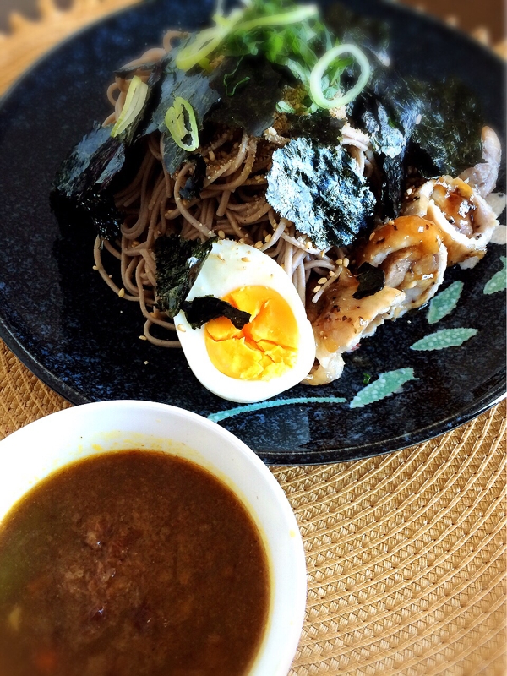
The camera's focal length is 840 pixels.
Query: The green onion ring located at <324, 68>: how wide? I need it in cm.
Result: Width-wise, the green onion ring located at <324, 68> comes in at 1.7 centimetres.
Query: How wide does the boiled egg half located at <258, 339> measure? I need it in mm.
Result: The boiled egg half located at <258, 339> has a width of 42 millimetres.
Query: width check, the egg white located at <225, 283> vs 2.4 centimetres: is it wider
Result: Yes
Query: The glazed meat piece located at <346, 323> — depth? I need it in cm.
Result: The camera sees the glazed meat piece located at <346, 323> at a depth of 28.6 centimetres.
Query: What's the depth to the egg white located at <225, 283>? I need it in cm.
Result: From the lens, the egg white located at <225, 283> is about 27.9 centimetres away.
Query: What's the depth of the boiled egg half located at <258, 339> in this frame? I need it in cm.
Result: Along the camera's viewing axis, the boiled egg half located at <258, 339> is 27.4 centimetres out.
